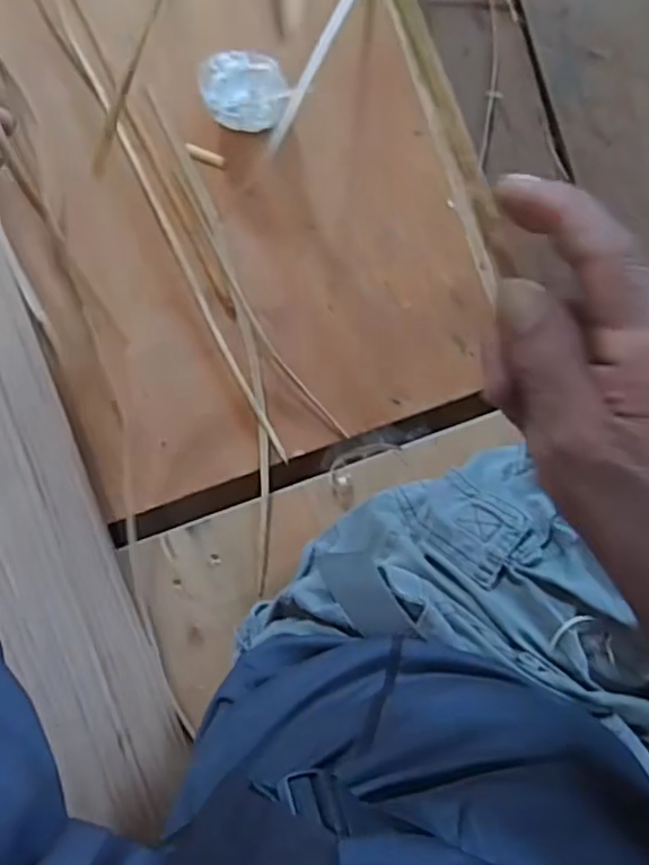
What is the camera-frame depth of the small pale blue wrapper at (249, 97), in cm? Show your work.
Edge pixels: (199, 92), (290, 92)
Actual size parallel to the image plane: about 6.8 cm
Apparent size = 290 - 199 = 91 px
Focal length: about 700 px
Distance = focal length * actual size / apparent size = 700 * 6.8 / 91 = 52.3 cm
